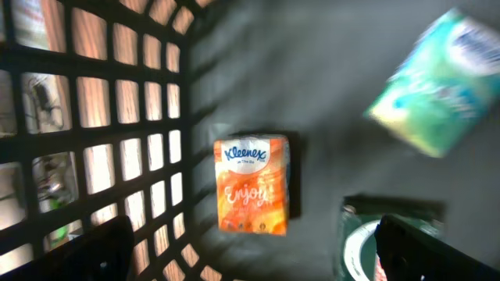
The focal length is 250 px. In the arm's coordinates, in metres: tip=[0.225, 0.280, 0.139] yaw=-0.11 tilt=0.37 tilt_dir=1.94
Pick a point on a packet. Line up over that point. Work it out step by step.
Packet: pixel (252, 157)
Going straight down, the gripper lands at: (272, 172)
Gap right in the image: about -0.014 m
Gap up in the image: about 0.011 m
Image right, in the arm's axes = (cos(yaw), sin(yaw)) = (cos(-0.11), sin(-0.11)) = (0.994, -0.110)
Image up, in the arm's axes = (-sin(yaw), cos(yaw)) = (0.110, 0.994)
Move = gap right * image right + gap up * image up = -0.014 * (0.994, -0.110) + 0.011 * (0.110, 0.994) = (-0.013, 0.012) m
Goal = tip + move = (0.225, 0.280) + (-0.013, 0.012) = (0.212, 0.292) m
Distance to move = sqrt((-0.013)^2 + 0.012^2) = 0.018 m
Already lined up (within 0.02 m)? 0.018 < 0.02, so yes
